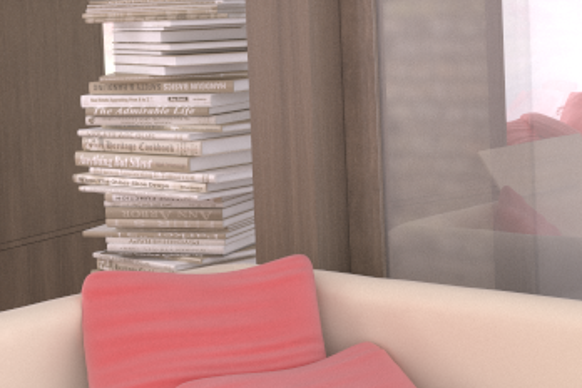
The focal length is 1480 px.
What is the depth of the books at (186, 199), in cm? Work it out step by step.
Opposite edges: (104, 201), (252, 197)
Actual span ~ 46.4 cm
Apparent span = sqrt((252 - 104)**2 + (201 - 197)**2) = 148 px
Depth = focal length * actual span / apparent span = 1480 * 46.4 / 148 = 464.0 cm
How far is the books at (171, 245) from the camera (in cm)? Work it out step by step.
Opposite edges: (106, 247), (254, 243)
Actual span ~ 46.4 cm
Apparent span = sqrt((254 - 106)**2 + (247 - 243)**2) = 148 px
Depth = focal length * actual span / apparent span = 1480 * 46.4 / 148 = 464.0 cm
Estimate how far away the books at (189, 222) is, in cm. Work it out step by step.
Opposite edges: (106, 223), (252, 217)
Actual span ~ 45.8 cm
Apparent span = sqrt((252 - 106)**2 + (223 - 217)**2) = 146 px
Depth = focal length * actual span / apparent span = 1480 * 45.8 / 146 = 464.3 cm
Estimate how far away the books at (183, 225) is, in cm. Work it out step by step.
Opposite edges: (115, 228), (254, 222)
Actual span ~ 44.0 cm
Apparent span = sqrt((254 - 115)**2 + (228 - 222)**2) = 139 px
Depth = focal length * actual span / apparent span = 1480 * 44.0 / 139 = 468.5 cm
